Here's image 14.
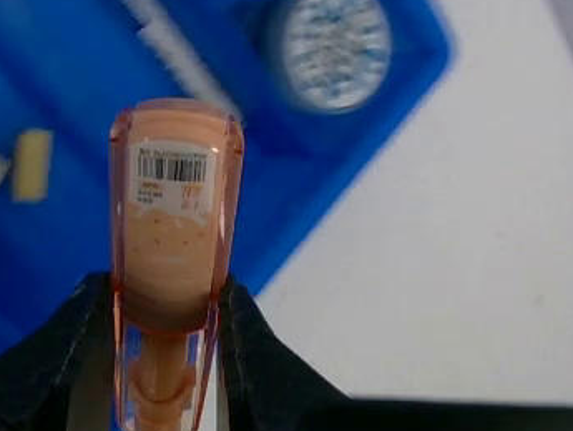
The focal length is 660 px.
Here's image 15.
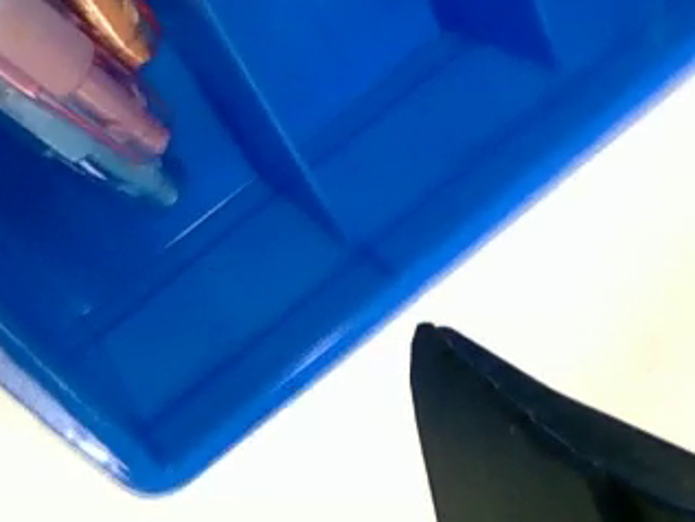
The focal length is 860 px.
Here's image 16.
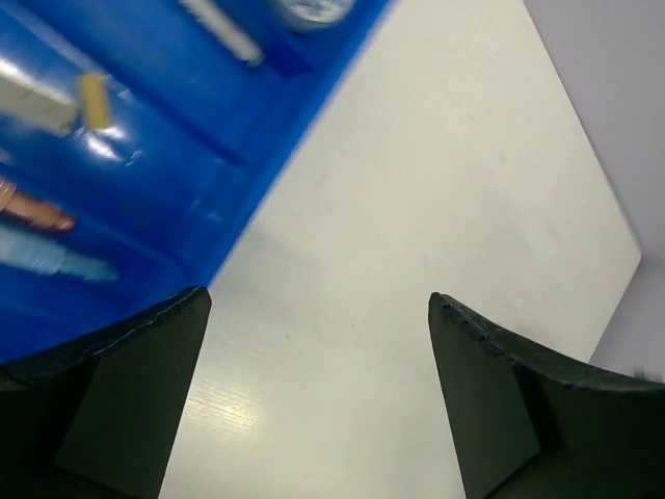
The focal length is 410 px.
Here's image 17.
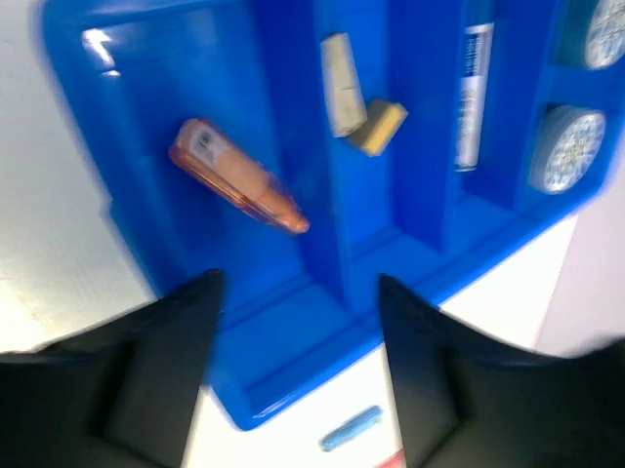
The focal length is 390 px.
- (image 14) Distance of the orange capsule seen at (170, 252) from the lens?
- 13 cm, roughly.
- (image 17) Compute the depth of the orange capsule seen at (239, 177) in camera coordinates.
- I'd estimate 19 cm.
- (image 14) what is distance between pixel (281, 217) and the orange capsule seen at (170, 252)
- Estimated: 19 cm.
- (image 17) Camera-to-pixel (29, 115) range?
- That's 16 cm.
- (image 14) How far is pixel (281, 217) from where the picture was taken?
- Roughly 32 cm from the viewpoint.
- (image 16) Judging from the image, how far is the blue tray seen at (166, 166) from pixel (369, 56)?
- 21 cm or so.
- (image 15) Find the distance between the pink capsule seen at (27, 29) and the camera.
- Close to 21 cm.
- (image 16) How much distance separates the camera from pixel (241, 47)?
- Somewhere near 29 cm.
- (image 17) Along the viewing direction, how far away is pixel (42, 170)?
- Close to 17 cm.
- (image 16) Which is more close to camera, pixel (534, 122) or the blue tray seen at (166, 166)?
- The closer one is the blue tray seen at (166, 166).
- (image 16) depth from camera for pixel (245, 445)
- It's roughly 40 cm from the lens.
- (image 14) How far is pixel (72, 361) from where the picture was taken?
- It's about 9 cm away.
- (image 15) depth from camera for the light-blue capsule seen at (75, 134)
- That's 23 cm.
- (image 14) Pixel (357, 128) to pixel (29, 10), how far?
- I get 17 cm.
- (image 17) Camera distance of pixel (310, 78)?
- 17 cm from the camera.
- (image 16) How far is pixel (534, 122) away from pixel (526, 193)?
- Roughly 9 cm.
